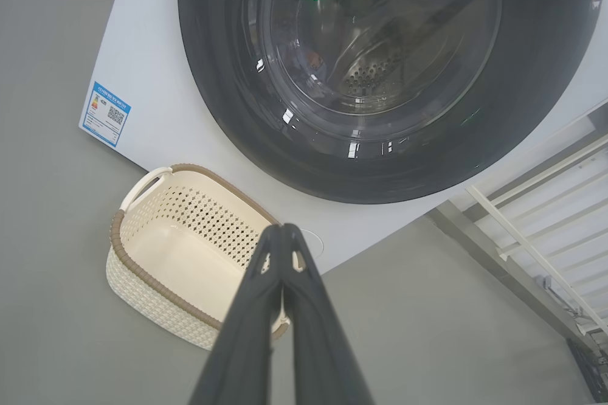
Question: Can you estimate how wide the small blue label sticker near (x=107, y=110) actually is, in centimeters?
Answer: 7.3 cm

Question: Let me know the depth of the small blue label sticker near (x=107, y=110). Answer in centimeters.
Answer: 49.9 cm

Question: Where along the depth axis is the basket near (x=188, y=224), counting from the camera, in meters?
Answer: 0.560 m

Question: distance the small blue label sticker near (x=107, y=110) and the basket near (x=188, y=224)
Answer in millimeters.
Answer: 244 mm

